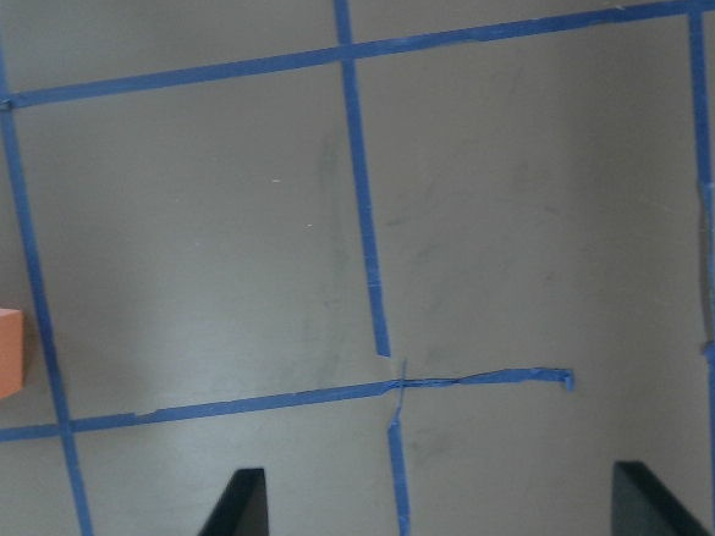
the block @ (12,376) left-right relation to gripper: left
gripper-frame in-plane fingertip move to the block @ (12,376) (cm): left by 29 and down by 4
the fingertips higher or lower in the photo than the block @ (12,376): lower
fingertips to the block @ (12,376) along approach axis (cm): 24
